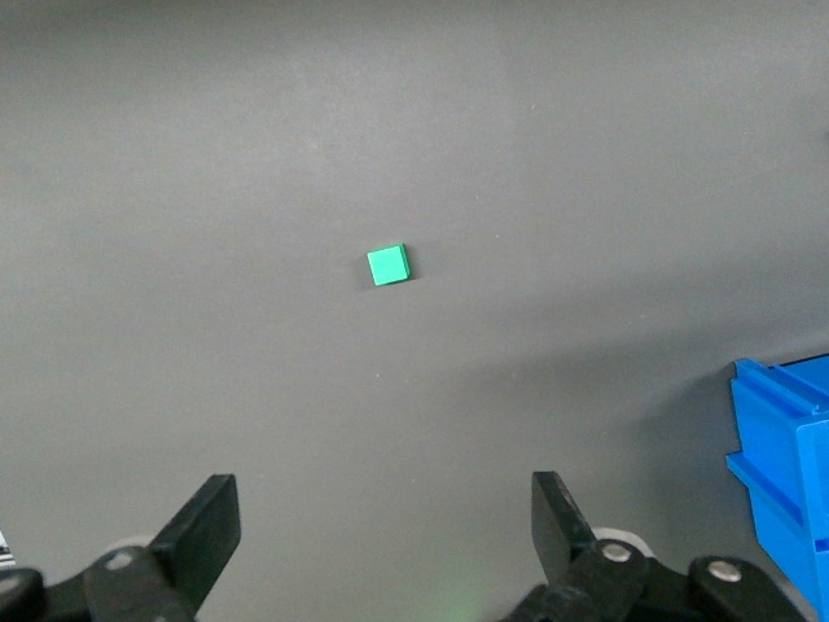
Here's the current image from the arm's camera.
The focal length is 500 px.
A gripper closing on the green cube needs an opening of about 4.4 cm.
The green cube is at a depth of 55.0 cm.
